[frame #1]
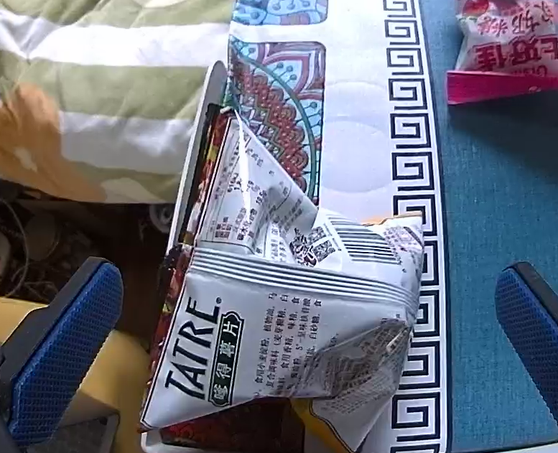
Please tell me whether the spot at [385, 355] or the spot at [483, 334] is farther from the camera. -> spot at [483, 334]
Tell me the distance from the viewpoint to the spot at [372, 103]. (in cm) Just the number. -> 24.1
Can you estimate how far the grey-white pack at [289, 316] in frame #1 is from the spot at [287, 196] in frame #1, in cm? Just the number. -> 4.2
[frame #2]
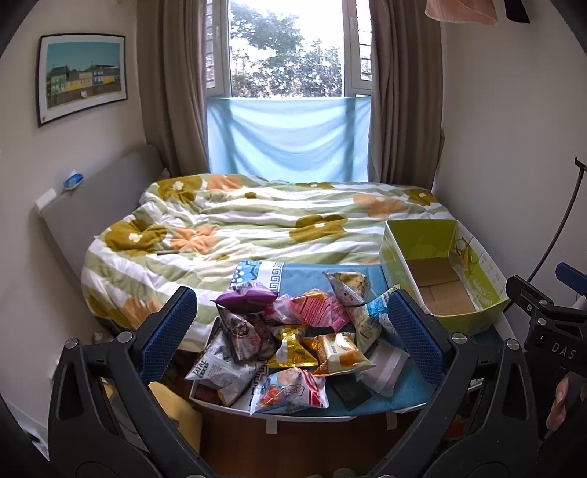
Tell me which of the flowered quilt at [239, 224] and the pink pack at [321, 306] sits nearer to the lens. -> pink pack
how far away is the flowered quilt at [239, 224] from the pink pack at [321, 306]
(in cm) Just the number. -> 81.7
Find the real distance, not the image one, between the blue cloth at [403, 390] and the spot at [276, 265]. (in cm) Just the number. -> 45.8
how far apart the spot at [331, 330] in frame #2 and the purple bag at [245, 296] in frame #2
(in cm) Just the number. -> 19.1
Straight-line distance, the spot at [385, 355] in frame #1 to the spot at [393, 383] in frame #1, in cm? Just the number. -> 2.0
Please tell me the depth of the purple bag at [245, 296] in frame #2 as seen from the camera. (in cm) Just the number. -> 40.4
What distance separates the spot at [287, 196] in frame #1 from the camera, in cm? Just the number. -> 14.8
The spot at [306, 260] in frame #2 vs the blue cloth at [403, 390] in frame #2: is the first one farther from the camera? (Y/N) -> Y
